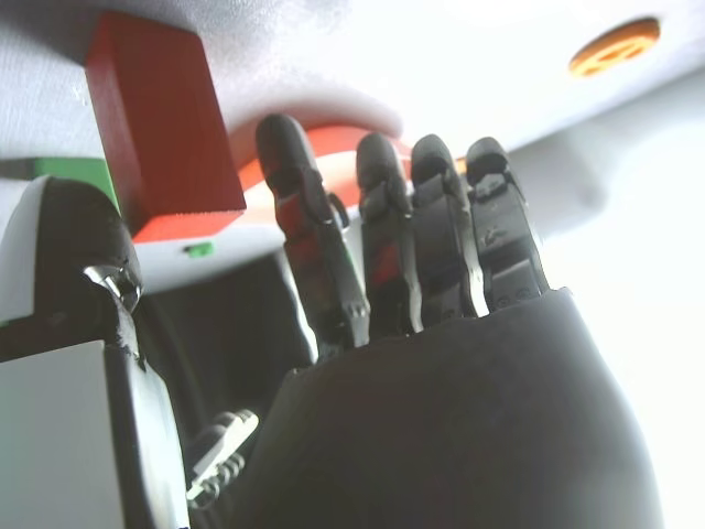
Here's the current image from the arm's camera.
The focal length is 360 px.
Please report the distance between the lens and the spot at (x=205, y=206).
0.107 m

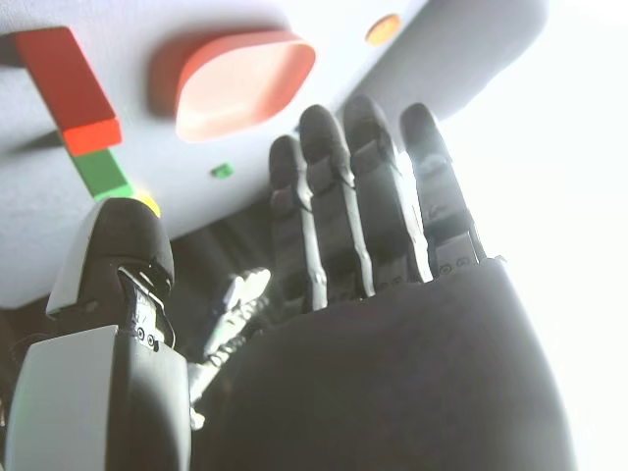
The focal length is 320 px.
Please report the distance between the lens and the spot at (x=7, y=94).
0.195 m

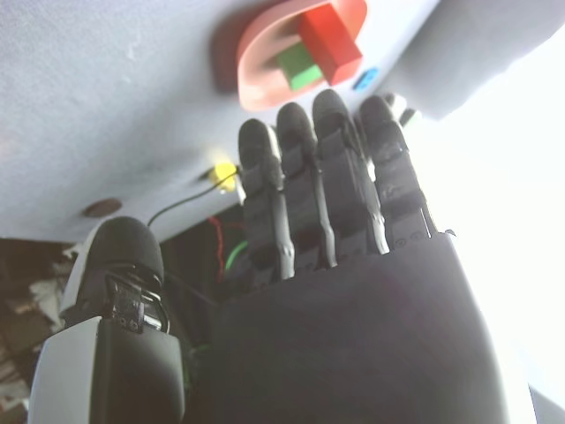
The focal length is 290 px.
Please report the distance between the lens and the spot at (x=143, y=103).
0.268 m

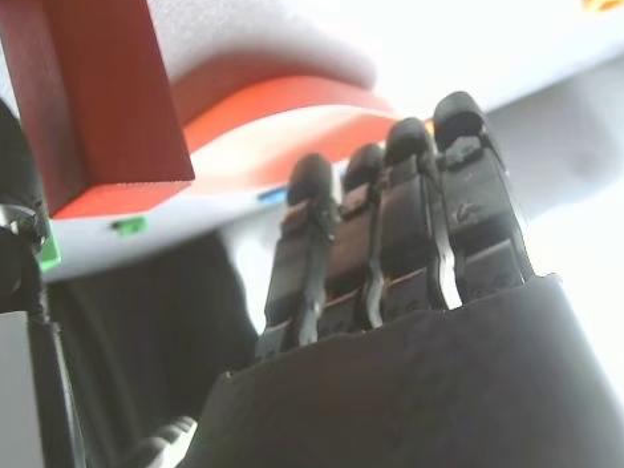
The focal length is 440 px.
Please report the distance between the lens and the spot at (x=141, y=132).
0.113 m

